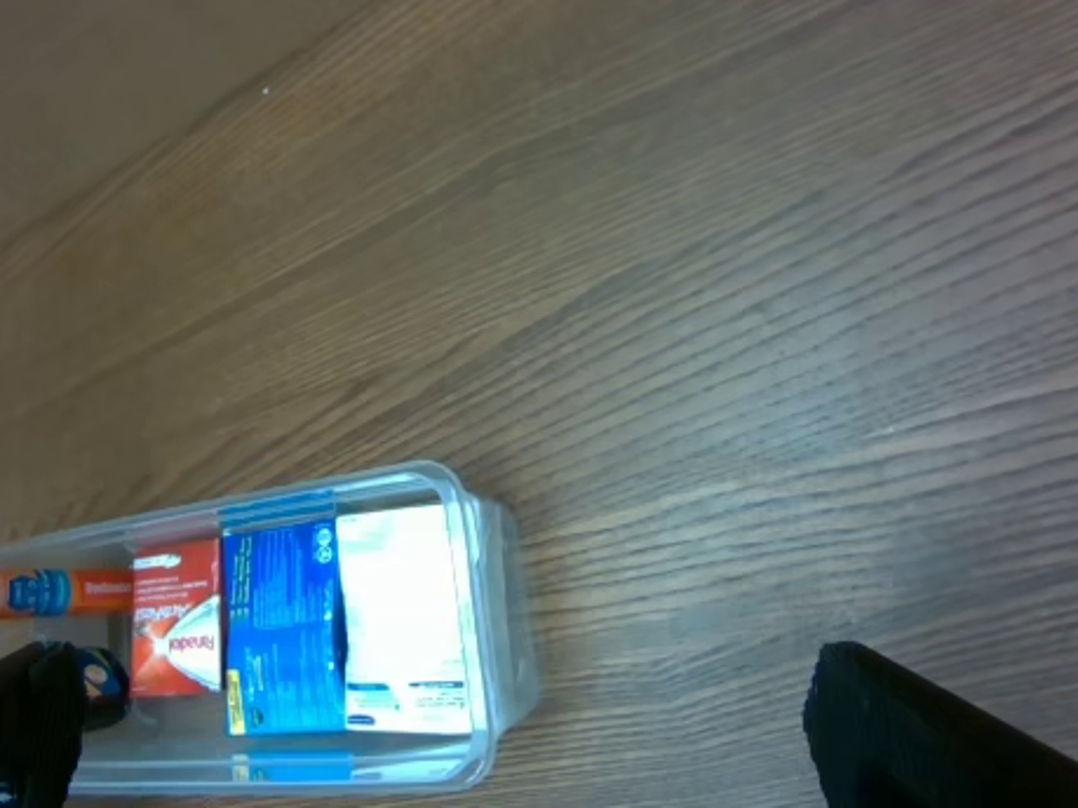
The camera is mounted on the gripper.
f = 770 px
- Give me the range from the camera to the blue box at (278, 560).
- 42.9 cm
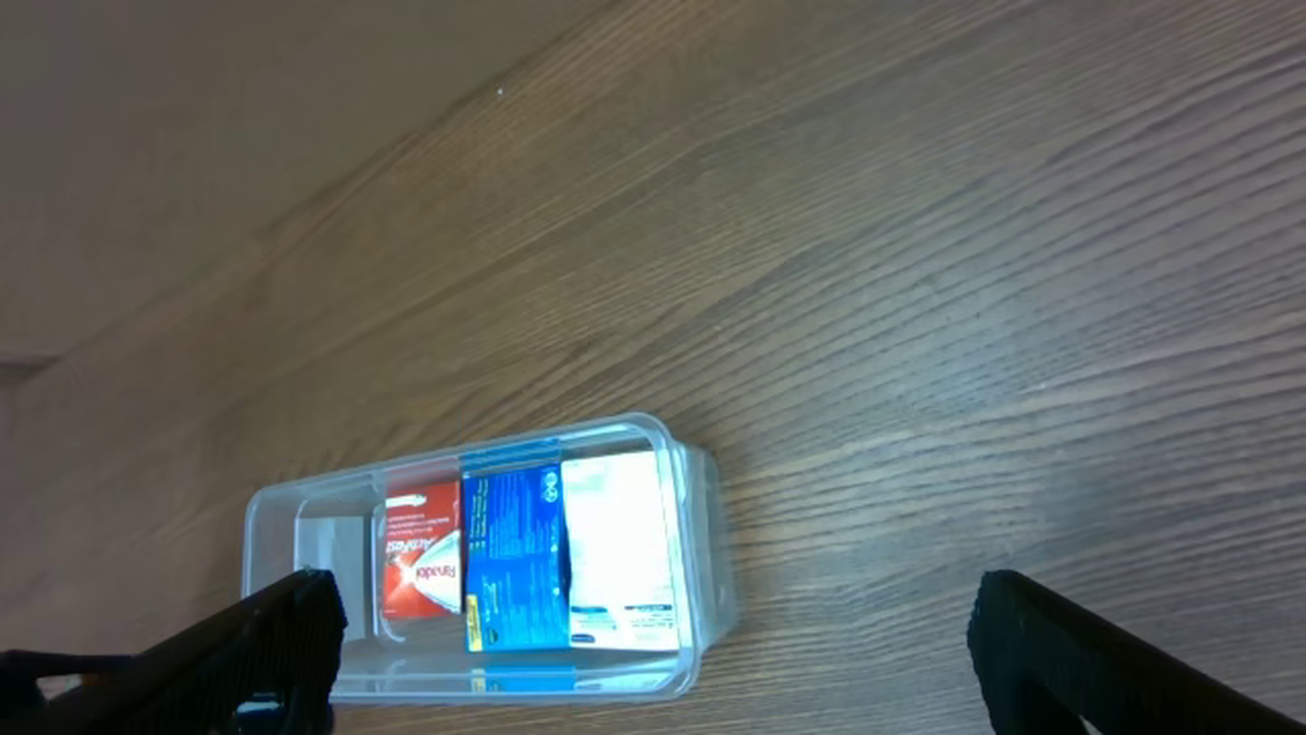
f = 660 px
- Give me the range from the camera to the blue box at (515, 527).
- 42.2 cm
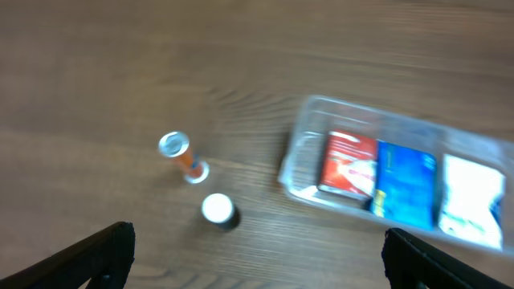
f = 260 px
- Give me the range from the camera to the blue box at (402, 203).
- 34.9 cm
